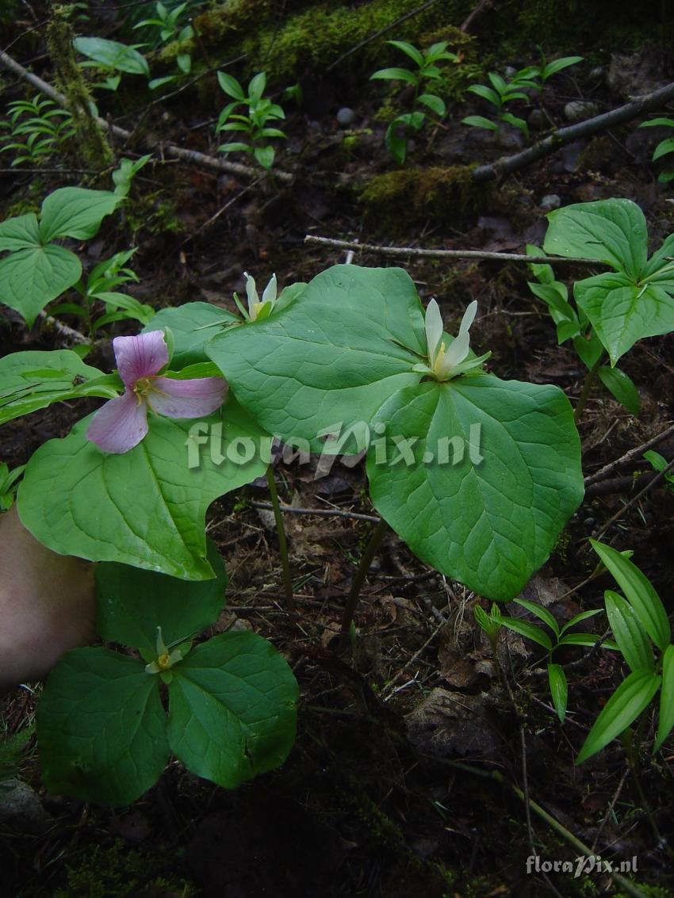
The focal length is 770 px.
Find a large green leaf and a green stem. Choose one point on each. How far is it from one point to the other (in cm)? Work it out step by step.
Large green leaf: pixel (139, 493), depth ≈ 46.5 cm
Green stem: pixel (281, 542), depth ≈ 56.7 cm
Gap across the image ≈ 8.9 cm
Depth gap = 56.7 - 46.5 = 10.2 cm
Total distance = sqrt(gap across the image^2 + depth gap^2) = sqrt(8.9^2 + 10.2^2) = 13.5 cm
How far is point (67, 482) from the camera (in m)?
0.470
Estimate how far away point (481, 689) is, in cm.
56.7
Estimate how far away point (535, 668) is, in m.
0.574
